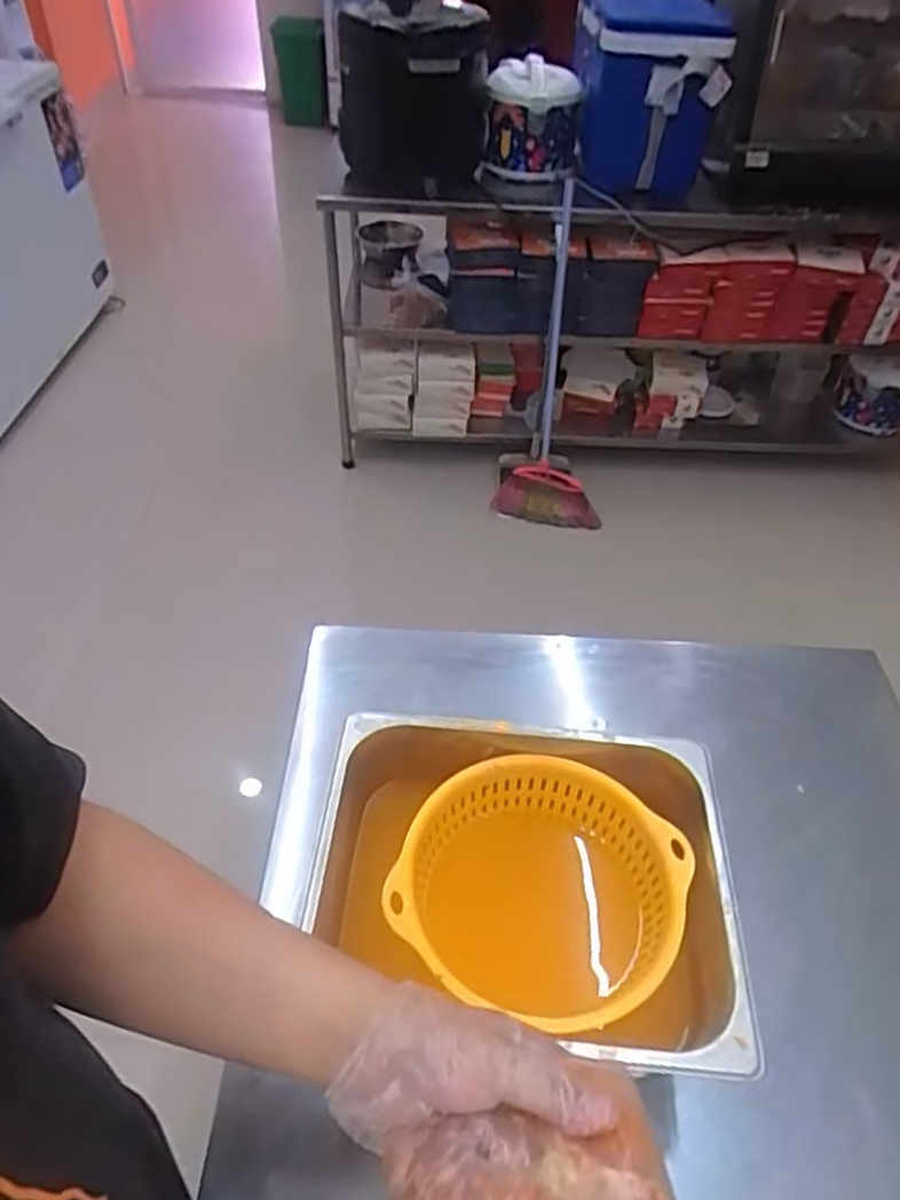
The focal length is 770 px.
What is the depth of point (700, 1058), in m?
0.579
